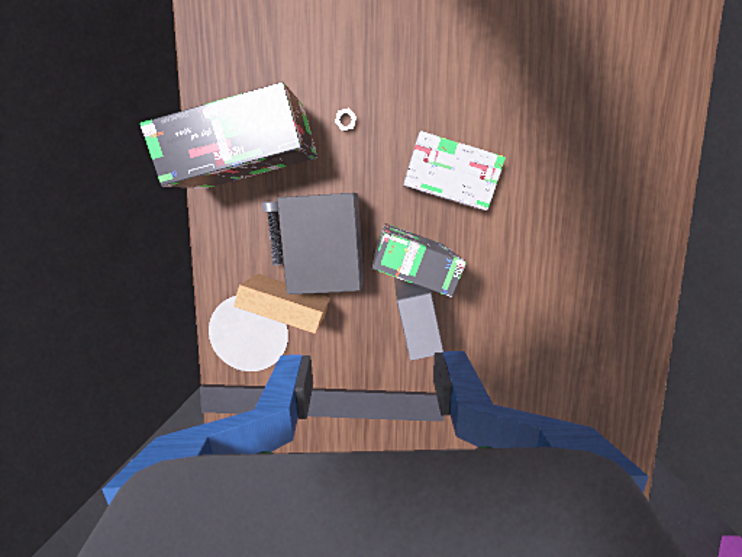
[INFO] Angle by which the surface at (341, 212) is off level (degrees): 0°
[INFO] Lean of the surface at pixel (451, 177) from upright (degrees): 90°
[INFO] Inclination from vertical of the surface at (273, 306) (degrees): 89°
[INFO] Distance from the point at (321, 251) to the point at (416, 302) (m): 0.11 m
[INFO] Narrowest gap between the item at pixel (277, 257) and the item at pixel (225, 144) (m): 0.03 m
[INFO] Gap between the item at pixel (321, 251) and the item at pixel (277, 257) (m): 0.01 m
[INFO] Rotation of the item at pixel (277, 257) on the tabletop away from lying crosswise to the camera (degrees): 85°
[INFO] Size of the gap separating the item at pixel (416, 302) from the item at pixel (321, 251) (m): 0.03 m
